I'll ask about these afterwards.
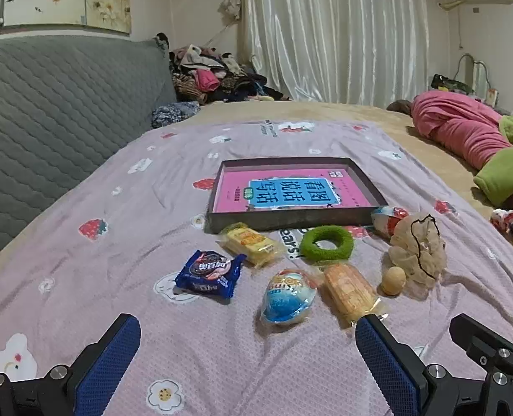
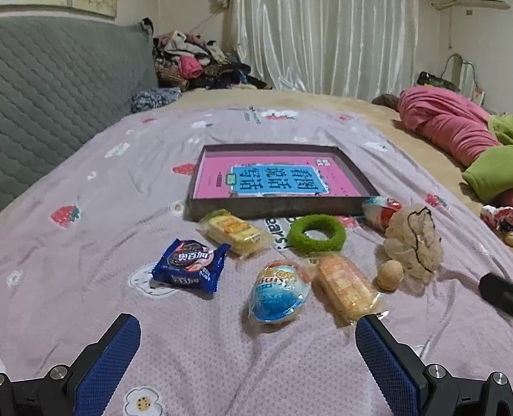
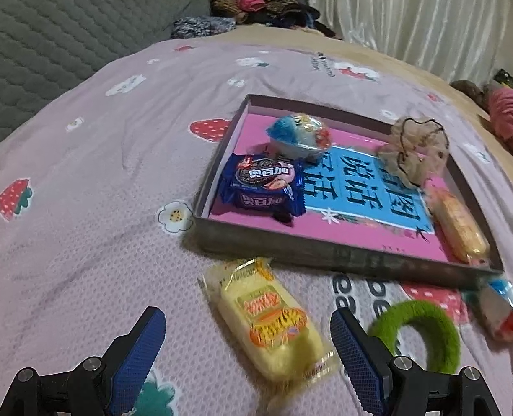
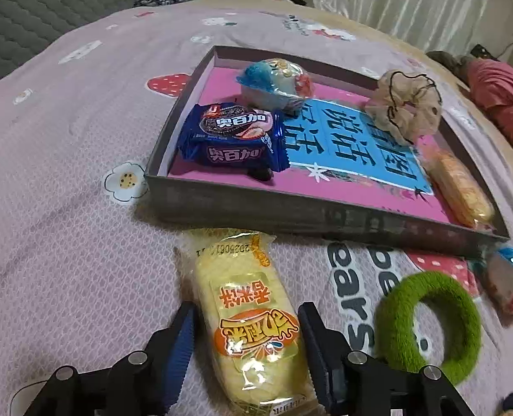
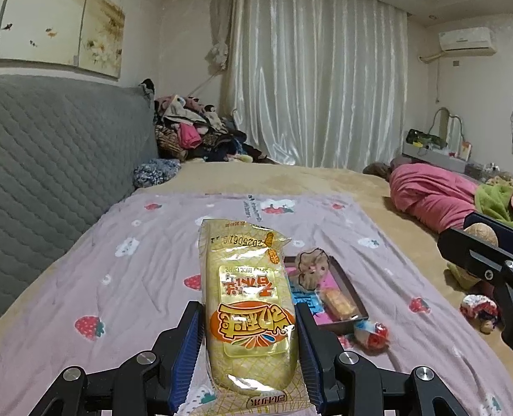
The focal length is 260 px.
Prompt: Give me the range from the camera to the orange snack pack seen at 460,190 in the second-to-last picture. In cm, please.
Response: approx. 18.2 cm

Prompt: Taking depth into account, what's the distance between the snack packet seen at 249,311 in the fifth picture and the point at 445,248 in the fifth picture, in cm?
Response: approx. 11.0 cm

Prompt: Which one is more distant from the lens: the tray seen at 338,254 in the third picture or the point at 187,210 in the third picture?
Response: the point at 187,210 in the third picture

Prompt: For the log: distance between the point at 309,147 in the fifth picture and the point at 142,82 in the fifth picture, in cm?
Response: approx. 185.1 cm

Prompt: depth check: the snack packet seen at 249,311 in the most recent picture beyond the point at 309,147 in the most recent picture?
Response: nope

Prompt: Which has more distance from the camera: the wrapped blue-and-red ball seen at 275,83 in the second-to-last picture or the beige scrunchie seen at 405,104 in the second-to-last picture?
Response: the beige scrunchie

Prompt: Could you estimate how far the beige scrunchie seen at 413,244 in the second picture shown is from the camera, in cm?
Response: approx. 26.3 cm

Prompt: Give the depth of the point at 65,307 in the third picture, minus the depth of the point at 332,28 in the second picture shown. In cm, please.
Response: -208.9 cm

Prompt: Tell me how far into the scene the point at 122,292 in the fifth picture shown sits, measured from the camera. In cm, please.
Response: approx. 48.4 cm

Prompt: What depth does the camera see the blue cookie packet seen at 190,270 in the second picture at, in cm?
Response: approx. 25.4 cm

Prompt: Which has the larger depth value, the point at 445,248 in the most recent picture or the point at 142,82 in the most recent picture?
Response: the point at 142,82 in the most recent picture

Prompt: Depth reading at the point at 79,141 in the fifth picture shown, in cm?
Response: approx. 80.1 cm

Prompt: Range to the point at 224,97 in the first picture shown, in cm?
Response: approx. 187.7 cm

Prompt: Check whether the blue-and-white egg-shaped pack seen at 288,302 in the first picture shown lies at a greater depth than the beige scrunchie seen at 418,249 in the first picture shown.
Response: nope

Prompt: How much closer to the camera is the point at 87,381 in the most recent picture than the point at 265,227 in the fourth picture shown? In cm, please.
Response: 9.7 cm

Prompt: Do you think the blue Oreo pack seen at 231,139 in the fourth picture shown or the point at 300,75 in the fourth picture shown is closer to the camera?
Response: the blue Oreo pack seen at 231,139 in the fourth picture shown

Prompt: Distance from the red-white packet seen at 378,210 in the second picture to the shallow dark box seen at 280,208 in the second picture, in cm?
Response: approx. 14.8 cm

